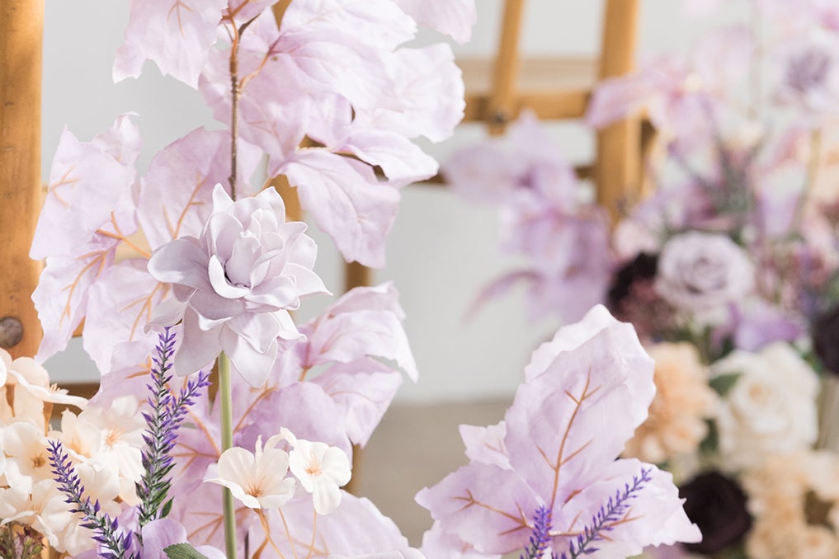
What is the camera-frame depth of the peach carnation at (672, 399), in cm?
256.7
